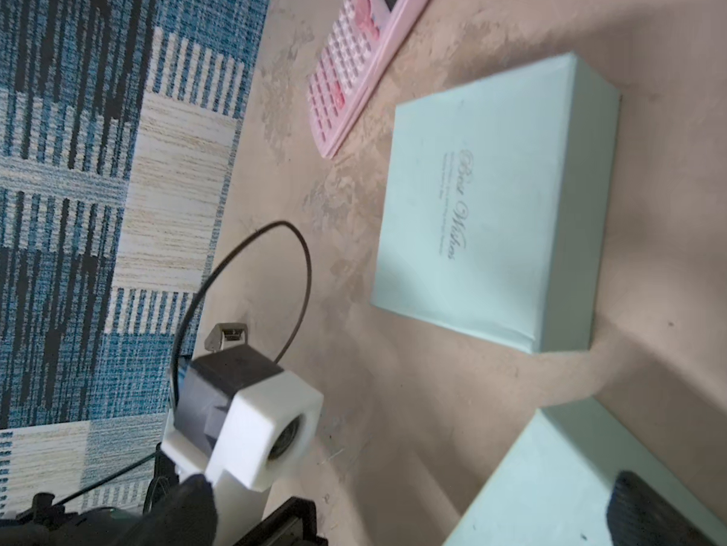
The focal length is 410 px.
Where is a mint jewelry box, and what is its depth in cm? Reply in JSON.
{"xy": [502, 147], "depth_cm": 14.7}
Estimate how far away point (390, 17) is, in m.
0.25
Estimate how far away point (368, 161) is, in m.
0.28
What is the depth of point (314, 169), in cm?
34.1
